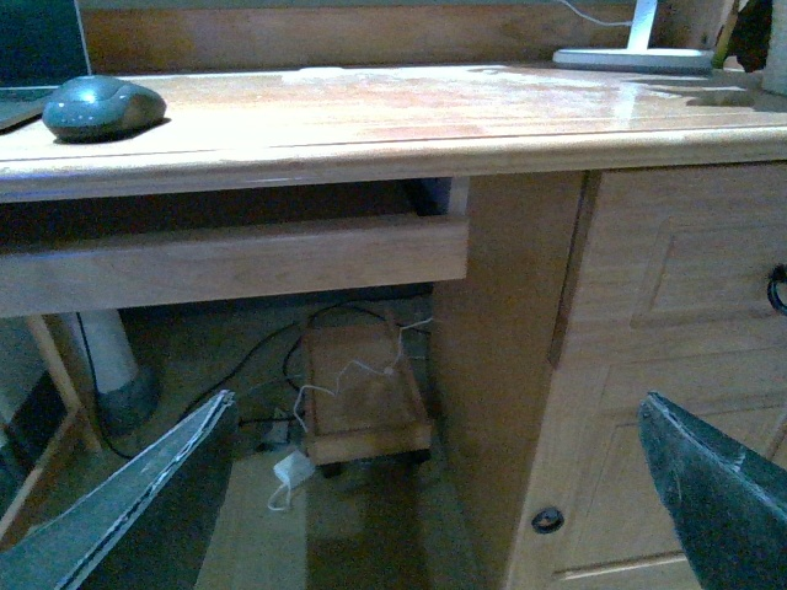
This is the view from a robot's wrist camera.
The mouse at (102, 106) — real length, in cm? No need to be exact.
About 8 centimeters.
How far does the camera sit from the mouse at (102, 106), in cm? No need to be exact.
About 32 centimeters.
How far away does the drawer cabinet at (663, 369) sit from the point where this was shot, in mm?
About 476 millimeters.
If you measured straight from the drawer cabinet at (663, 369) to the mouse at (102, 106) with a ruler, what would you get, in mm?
About 521 millimeters.
